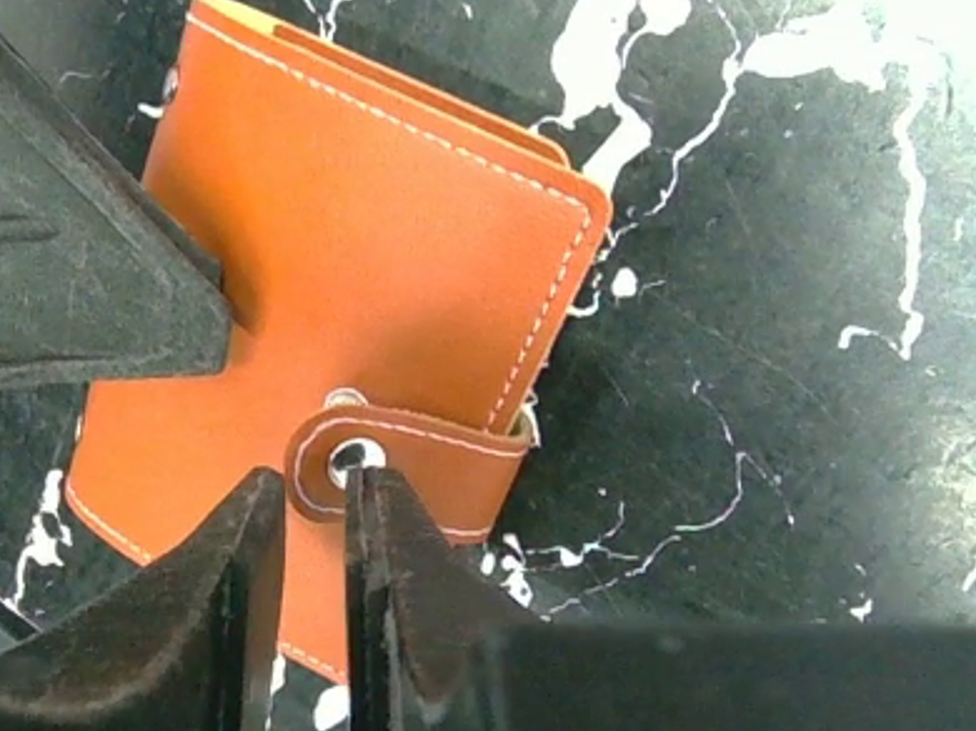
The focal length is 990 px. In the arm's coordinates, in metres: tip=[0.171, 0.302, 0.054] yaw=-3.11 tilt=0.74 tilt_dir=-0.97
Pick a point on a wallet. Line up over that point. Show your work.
Wallet: at (401, 239)
Going straight down, the gripper lands at: (348, 457)
Error right in the image ~ 0.005 m
Error up in the image ~ 0.035 m
Image right, in the arm's axes = (cos(yaw), sin(yaw)) = (cos(-3.11), sin(-3.11)) = (-1.000, -0.032)
Image up, in the arm's axes = (-sin(yaw), cos(yaw)) = (0.032, -1.000)
Move = error right * image right + error up * image up = 0.005 * (-1.000, -0.032) + 0.035 * (0.032, -1.000) = (-0.004, -0.035) m
Goal = tip + move = (0.171, 0.302) + (-0.004, -0.035) = (0.167, 0.267) m
Length of the move = sqrt((-0.004)**2 + (-0.035)**2) = 0.035 m
Lined up already (within 0.02 m)? 0.035 >= 0.02, so no
